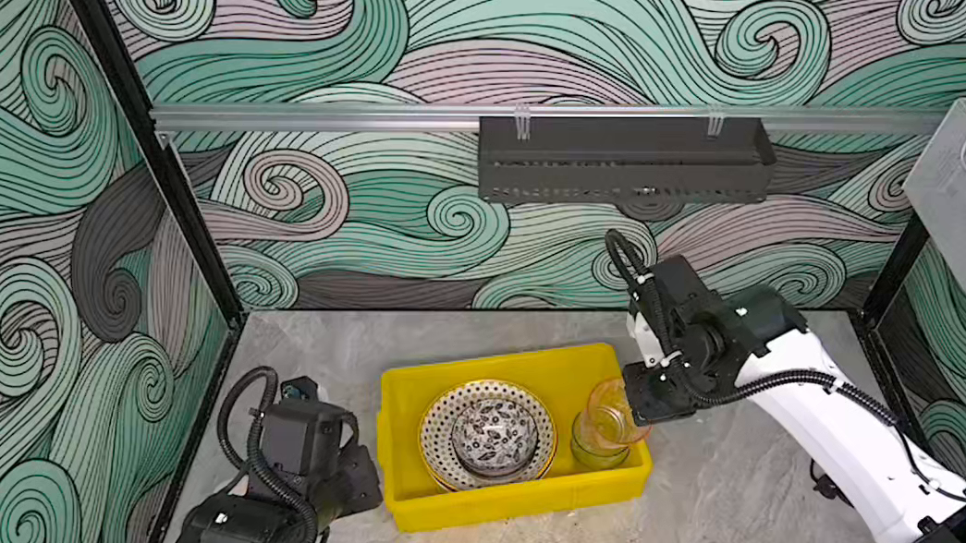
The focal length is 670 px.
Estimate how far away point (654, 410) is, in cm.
72.1
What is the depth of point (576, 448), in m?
0.903
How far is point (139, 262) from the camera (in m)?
0.984
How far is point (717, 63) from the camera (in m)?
0.926
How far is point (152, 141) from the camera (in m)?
0.979
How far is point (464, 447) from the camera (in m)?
0.938
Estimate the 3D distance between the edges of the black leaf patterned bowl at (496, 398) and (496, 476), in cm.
10.9
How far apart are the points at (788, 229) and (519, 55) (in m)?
0.548
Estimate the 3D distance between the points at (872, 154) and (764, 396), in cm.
69.4
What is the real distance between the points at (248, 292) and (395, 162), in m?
0.406
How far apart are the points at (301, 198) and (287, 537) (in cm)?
74.6
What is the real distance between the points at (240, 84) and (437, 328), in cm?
48.9
